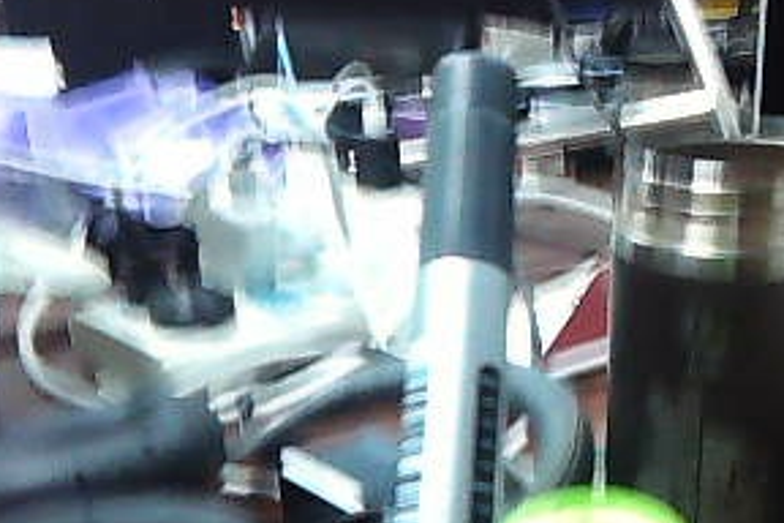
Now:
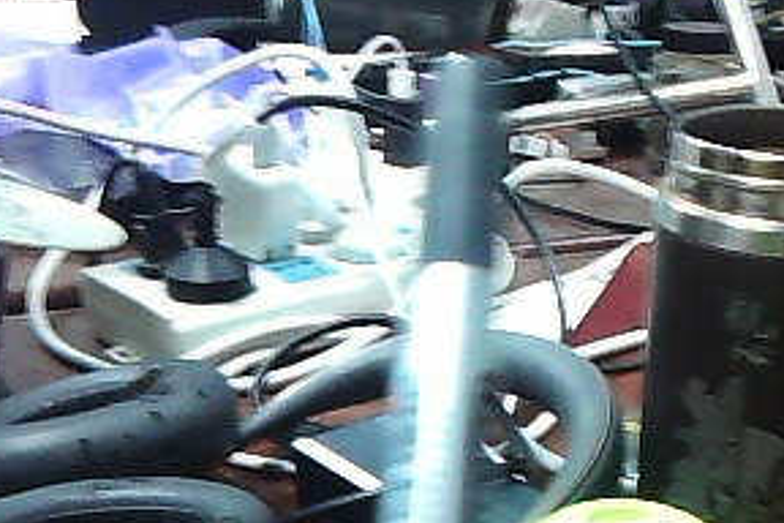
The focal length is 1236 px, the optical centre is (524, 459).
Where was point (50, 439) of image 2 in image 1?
[46, 472]
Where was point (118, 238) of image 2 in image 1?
[104, 283]
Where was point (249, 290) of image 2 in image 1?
[231, 327]
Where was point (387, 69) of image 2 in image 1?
[360, 108]
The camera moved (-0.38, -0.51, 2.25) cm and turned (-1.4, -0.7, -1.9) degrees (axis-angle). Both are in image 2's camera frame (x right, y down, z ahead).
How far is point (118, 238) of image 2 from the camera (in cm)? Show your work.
In image 1: (104, 283)
Lens distortion: small
With the camera's turn undone = (104, 283) rotated by (1.4, 0.7, 1.9) degrees = (126, 239)
Shift in x = 126 - 118 = 8 px, too small to triangulate
Depth by eye ~ 52.7 cm
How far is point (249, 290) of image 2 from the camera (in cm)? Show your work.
In image 1: (231, 327)
Lens distortion: small
With the camera's turn undone = (231, 327) rotated by (1.4, 0.7, 1.9) degrees = (251, 287)
Shift in y = 287 - 290 = -3 px, too small to triangulate
Depth by eye ~ 57.6 cm
